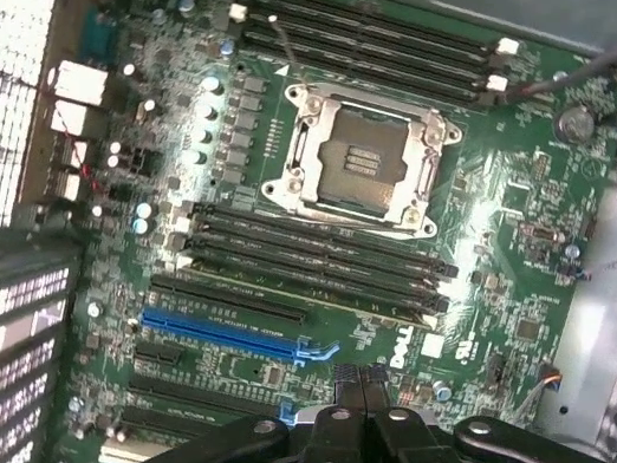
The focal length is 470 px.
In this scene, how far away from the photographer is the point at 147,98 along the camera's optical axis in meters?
0.265

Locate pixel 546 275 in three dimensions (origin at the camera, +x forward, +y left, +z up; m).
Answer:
(0.270, -0.142, -0.027)

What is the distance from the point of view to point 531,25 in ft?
0.811

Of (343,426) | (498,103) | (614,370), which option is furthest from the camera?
(614,370)

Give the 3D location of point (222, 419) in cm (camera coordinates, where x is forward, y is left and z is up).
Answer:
(28.1, 5.1, -11.3)

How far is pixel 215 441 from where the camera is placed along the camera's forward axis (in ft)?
0.301

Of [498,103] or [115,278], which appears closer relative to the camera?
[498,103]

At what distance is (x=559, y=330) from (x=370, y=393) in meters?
0.202

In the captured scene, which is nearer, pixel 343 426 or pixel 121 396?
pixel 343 426

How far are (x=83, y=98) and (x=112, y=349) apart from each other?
142 mm

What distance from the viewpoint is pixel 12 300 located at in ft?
0.713

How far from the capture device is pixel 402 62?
257mm

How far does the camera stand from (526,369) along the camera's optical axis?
27.5cm

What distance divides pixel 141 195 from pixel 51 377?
116 millimetres

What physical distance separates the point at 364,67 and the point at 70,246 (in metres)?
0.193

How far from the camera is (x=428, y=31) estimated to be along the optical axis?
0.837 ft

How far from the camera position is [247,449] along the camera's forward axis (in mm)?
89

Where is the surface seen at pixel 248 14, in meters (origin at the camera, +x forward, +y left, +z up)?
(0.250, 0.032, 0.117)

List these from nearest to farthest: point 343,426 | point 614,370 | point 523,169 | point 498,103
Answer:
1. point 343,426
2. point 498,103
3. point 523,169
4. point 614,370

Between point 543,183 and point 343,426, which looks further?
point 543,183

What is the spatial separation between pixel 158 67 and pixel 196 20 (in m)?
0.034

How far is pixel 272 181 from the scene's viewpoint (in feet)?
0.874

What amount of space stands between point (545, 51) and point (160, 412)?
31.0 centimetres
